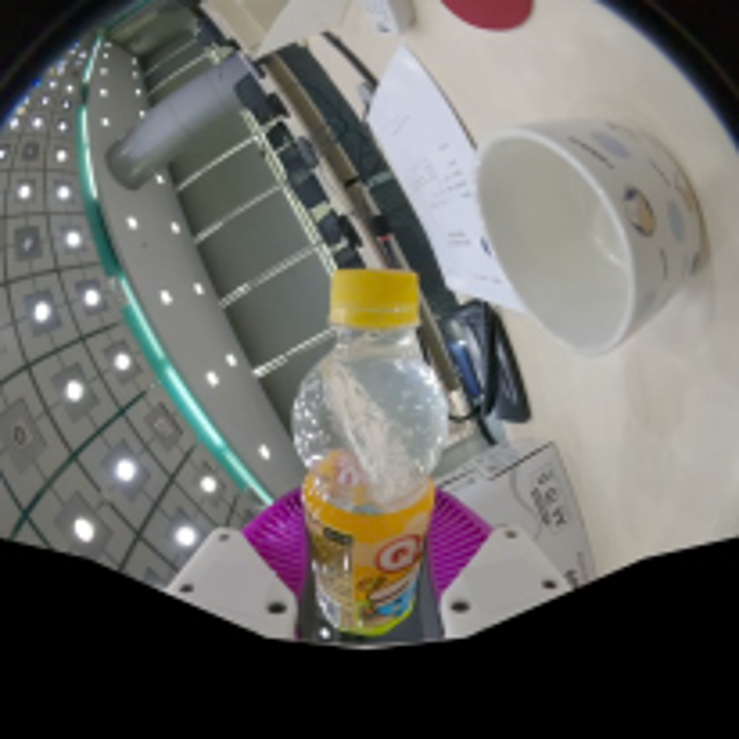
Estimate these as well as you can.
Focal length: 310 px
Q1. I want the one farther from the camera, pixel (604, 443) or pixel (460, 256).
A1. Pixel (460, 256)

Q2. I want the one farther from the camera, pixel (252, 392) or pixel (163, 432).
A2. Pixel (252, 392)

Q3. I want the one farther from the camera, pixel (618, 299) or pixel (220, 285).
A3. Pixel (220, 285)

Q4. Guess how far pixel (360, 217) is from the lens.
A4. Approx. 1.36m

Q5. How far is pixel (163, 432) to pixel (604, 443)?
A5. Approx. 3.11m

Q6. Not the pixel distance, the real one: how far is pixel (618, 299) from pixel (220, 285)?
A6. Approx. 5.72m

